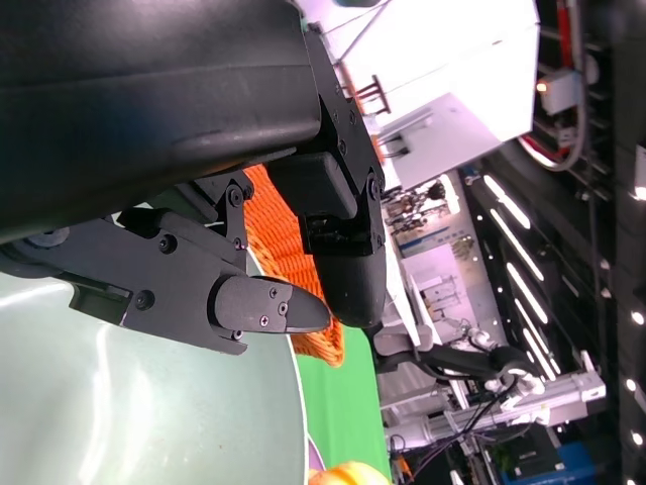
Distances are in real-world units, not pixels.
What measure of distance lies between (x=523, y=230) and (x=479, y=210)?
681 millimetres

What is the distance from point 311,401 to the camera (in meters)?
0.470

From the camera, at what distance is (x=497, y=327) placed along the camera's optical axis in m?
6.136

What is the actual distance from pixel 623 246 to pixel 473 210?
1.881m

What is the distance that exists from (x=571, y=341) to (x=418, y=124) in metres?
5.527

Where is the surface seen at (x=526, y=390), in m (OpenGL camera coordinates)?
(1.120, -0.834, -2.225)

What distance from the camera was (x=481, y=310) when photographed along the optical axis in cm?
610.9

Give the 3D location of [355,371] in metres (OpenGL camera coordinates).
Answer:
(0.045, -0.220, -0.681)

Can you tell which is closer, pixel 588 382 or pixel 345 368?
pixel 345 368

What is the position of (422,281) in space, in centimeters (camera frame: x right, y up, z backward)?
(143.3, -57.9, -610.9)

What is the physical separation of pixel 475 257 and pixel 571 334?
1737 millimetres

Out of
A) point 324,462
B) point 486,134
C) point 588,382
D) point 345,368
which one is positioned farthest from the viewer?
point 588,382

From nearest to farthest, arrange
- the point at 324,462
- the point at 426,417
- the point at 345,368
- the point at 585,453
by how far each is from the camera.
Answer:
the point at 324,462 → the point at 345,368 → the point at 426,417 → the point at 585,453

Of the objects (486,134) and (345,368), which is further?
(486,134)

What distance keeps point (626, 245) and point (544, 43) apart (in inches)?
96.10

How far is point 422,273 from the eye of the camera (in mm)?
6075

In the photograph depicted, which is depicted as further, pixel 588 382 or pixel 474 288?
pixel 474 288

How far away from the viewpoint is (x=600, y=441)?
18.029 ft

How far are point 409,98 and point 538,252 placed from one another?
4583 mm

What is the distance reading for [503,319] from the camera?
609.0 cm

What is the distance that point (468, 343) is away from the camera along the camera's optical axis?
7.732ft

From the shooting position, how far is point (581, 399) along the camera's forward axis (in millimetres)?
2304

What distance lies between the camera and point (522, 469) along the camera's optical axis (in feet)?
9.732
